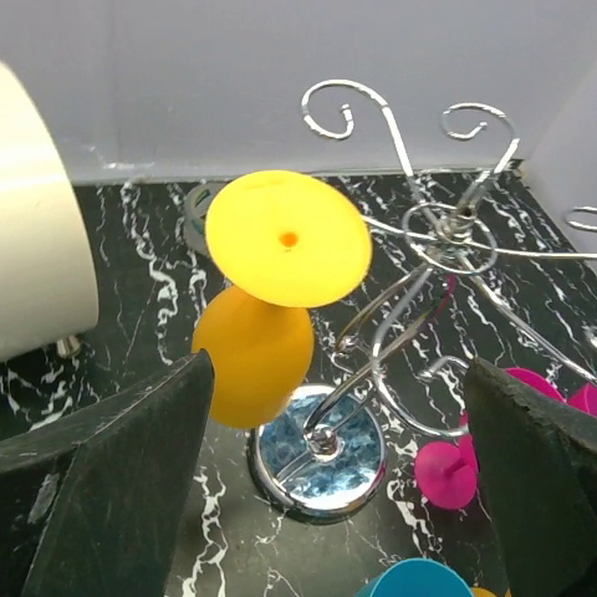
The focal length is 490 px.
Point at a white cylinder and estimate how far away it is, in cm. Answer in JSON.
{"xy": [23, 261], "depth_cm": 34.5}
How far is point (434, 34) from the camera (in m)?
0.71
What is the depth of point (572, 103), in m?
0.91
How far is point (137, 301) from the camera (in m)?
0.56
